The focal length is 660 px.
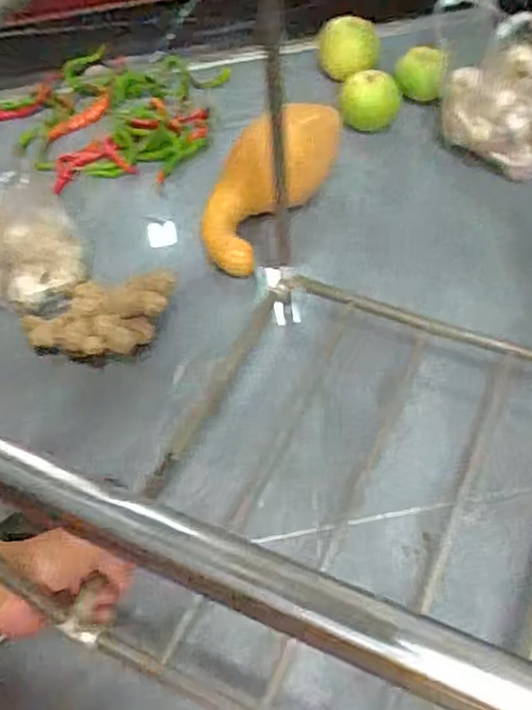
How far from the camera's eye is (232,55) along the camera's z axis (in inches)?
44.18

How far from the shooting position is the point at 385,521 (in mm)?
612

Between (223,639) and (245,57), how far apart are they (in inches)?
36.67

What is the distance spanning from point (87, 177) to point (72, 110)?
0.170m

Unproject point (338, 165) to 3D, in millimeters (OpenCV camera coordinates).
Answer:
(101, -264, 930)

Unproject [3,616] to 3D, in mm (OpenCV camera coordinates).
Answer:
(-187, 187, 468)

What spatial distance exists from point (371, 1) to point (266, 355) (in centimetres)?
85.3

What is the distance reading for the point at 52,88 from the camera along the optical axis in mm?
1064

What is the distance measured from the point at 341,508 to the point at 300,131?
0.453 metres

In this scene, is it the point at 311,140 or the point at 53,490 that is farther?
the point at 311,140

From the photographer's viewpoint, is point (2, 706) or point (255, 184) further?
point (255, 184)

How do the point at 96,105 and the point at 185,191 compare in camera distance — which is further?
the point at 96,105

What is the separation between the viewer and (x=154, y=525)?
0.145 m

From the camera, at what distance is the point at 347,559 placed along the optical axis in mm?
587

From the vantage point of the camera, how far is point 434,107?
3.207ft

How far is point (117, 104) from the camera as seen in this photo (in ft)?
3.409

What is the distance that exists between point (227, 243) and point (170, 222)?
122mm

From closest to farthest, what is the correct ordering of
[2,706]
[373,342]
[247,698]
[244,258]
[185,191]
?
[247,698] < [2,706] < [373,342] < [244,258] < [185,191]

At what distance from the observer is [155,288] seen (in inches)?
28.72

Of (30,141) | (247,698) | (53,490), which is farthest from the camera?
(30,141)

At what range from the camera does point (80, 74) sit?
3.578 feet

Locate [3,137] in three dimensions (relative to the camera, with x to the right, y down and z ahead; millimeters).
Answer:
(-407, -337, 1045)

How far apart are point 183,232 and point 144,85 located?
307mm
